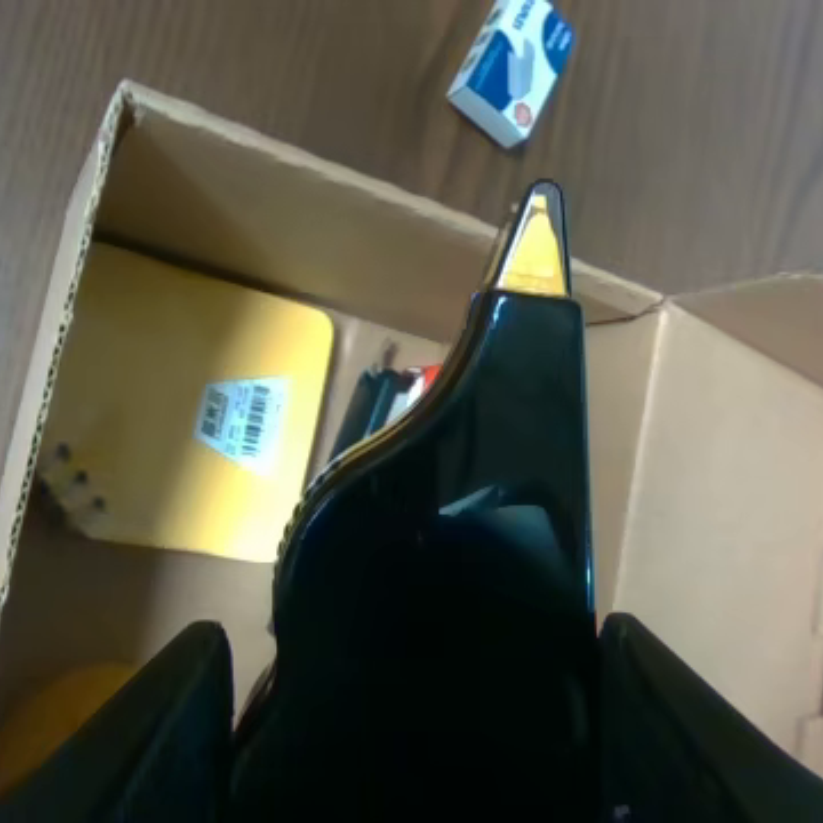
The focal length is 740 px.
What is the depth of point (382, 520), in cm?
8.2
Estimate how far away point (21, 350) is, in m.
0.205
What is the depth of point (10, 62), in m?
0.202
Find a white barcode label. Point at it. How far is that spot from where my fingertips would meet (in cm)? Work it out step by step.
Where the fingertips would meet: pixel (398, 680), depth ≈ 9.5 cm
White barcode label: pixel (241, 410), depth ≈ 21.9 cm
Ahead = object depth - fingertip depth = 21.9 - 9.5 = 12.4 cm
Right of the fingertips ≈ -4.7 cm
Down from the fingertips ≈ -3.4 cm
Total distance = √(ahead² + right² + down²) = √(12.4² + (-4.7)² + (-3.4)²) = 13.7 cm
